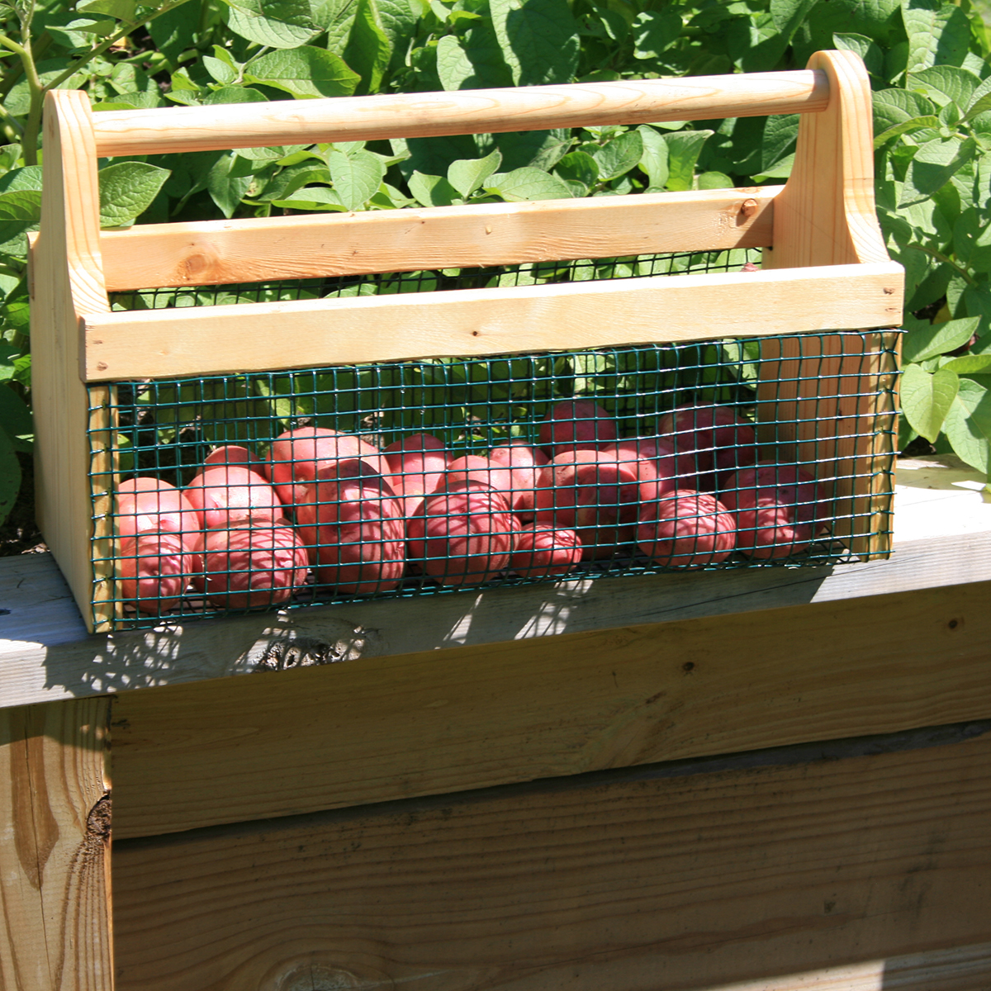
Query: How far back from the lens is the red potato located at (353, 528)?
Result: 910 mm
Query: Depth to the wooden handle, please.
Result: 942 mm
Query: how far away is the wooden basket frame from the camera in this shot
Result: 897 mm
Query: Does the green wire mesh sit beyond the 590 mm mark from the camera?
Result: Yep
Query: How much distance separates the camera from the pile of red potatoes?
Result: 918 mm
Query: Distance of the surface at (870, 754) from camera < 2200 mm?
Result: Yep
